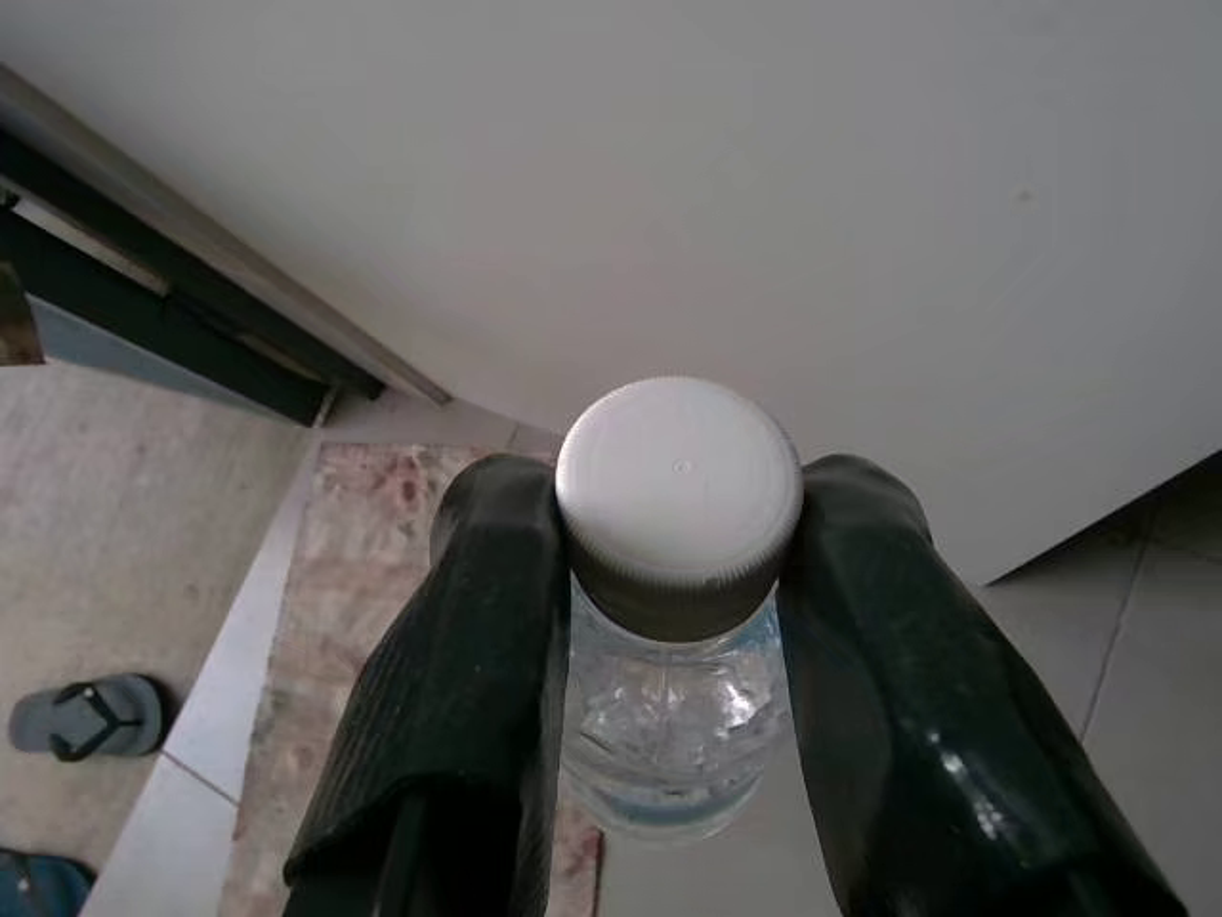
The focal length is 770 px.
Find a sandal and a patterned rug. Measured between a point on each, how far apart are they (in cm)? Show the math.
Sandal: at (84, 715), depth ≈ 93.2 cm
Patterned rug: at (363, 572), depth ≈ 88.7 cm
Gap in the image plane ≈ 40.1 cm
Depth gap = 93.2 - 88.7 = 4.5 cm
Straight-line distance = sqrt(gap in the image plane^2 + depth gap^2) = sqrt(40.1^2 + 4.5^2) = 40.4 cm
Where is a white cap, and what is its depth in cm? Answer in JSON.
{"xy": [678, 480], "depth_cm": 8.3}
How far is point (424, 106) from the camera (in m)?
0.257
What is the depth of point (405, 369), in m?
0.838
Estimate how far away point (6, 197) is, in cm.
55.2
